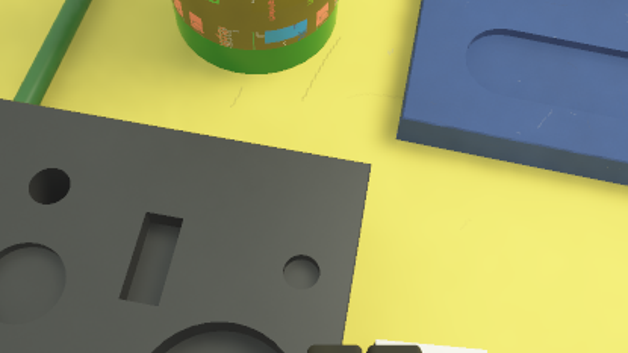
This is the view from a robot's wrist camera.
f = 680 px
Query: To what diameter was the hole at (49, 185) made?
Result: roughly 1 centimeter
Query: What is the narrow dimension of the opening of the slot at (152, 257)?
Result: roughly 1 centimeter
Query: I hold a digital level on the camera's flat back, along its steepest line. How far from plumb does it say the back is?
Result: roughly 62 degrees
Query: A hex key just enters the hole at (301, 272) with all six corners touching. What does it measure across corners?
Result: roughly 1 centimeter
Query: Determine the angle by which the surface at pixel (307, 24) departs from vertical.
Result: roughly 0 degrees
